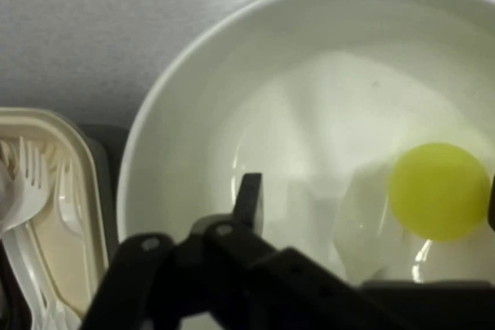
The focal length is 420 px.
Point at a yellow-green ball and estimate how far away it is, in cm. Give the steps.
Position in the image: (441, 182)
Opposite edges: (389, 186), (488, 197)
Apparent size = √((488 − 389)² + (197 − 186)²) = 100 px
Real size ≈ 3.7 cm
Distance = focal length × real size / apparent size = 420 × 3.7 / 100 = 15.5 cm
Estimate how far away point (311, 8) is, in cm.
13.2
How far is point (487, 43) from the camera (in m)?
0.136
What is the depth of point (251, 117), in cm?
19.1
